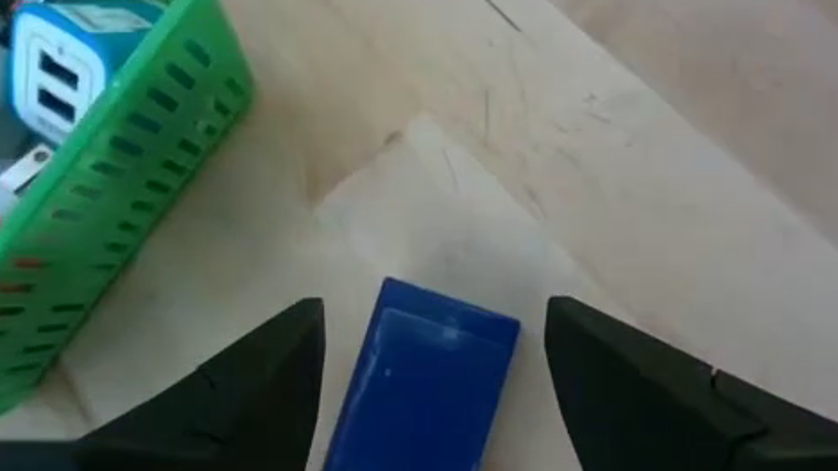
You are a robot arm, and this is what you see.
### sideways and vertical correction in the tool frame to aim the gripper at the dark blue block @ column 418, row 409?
left 0.3 cm, down 3.1 cm

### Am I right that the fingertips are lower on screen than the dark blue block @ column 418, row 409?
no

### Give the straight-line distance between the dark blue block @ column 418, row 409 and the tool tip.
3.3 cm

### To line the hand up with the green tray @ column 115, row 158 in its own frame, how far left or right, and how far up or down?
left 7.4 cm, up 2.2 cm

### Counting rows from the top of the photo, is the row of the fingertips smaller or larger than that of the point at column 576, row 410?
smaller

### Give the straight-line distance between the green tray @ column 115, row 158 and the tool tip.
8.5 cm

